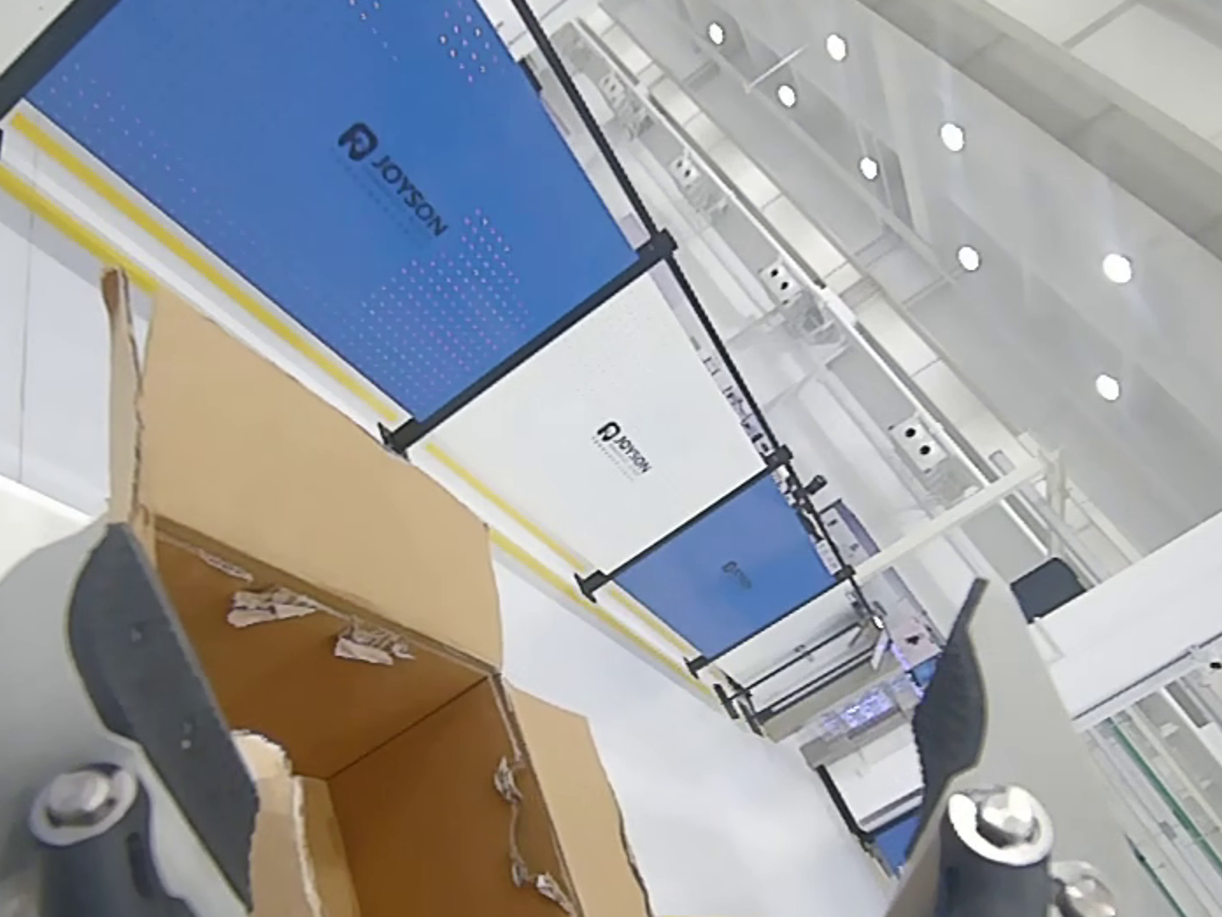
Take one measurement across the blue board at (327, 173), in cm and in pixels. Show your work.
Actual span ≈ 90.2 cm
Endpoints: (230, 263), (489, 25)
Apparent span = √((489 - 230)² + (263 - 25)²) = 352 px
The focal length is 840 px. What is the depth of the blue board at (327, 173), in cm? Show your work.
Depth = focal length · actual span / apparent span = 840 · 90.2 / 352 = 215.2 cm
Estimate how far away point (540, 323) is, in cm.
274.7
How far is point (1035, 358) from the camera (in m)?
8.747
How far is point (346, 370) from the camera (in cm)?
265.3
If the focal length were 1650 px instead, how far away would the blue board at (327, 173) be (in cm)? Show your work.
Depth = focal length · actual span / apparent span = 1650 · 90.2 / 352 = 422.8 cm
